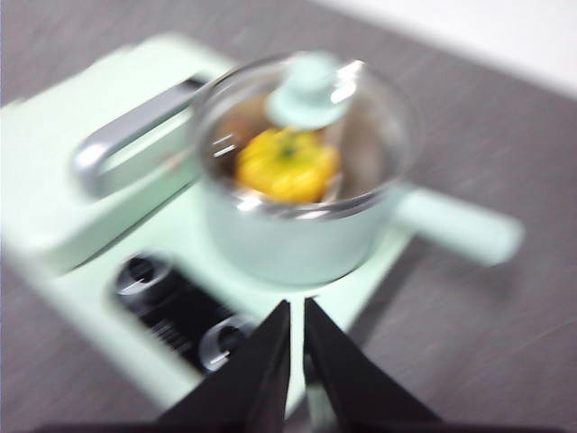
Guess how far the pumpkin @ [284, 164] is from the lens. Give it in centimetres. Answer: 31.5
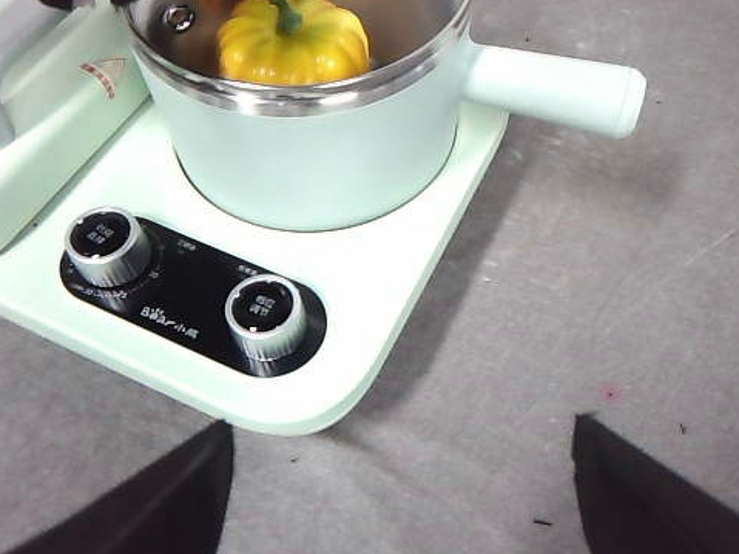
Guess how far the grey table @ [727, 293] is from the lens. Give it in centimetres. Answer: 38.5
